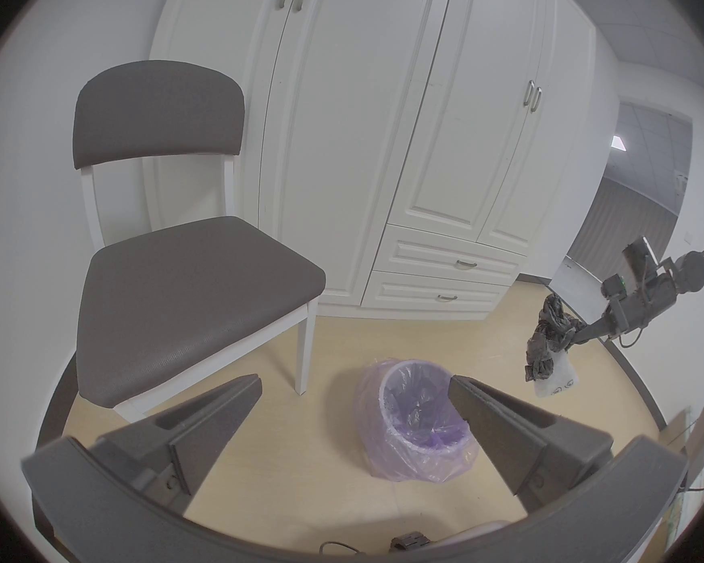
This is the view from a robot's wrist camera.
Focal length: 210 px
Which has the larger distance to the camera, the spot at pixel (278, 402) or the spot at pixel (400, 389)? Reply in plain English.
The spot at pixel (278, 402) is more distant.

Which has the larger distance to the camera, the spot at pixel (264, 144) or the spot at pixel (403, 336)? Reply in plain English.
The spot at pixel (403, 336) is more distant.

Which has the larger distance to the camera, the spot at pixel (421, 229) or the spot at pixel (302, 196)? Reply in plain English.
The spot at pixel (421, 229) is more distant.

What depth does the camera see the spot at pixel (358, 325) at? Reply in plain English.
About 0.888 m from the camera.

